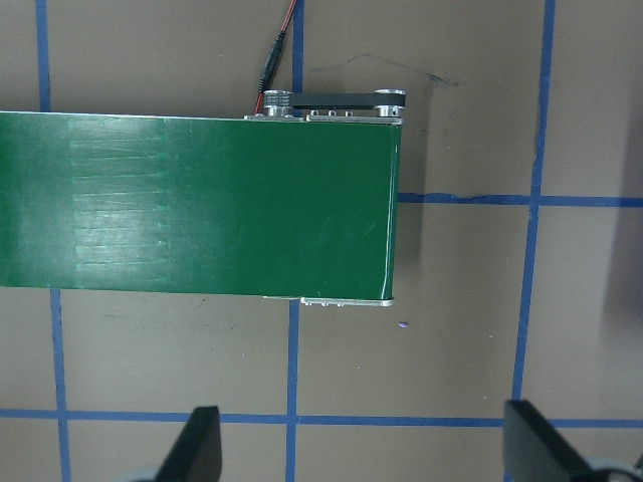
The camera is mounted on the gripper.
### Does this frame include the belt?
Yes.

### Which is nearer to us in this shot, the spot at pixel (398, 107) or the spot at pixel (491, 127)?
spot at pixel (398, 107)

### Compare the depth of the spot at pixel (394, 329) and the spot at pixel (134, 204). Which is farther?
spot at pixel (394, 329)

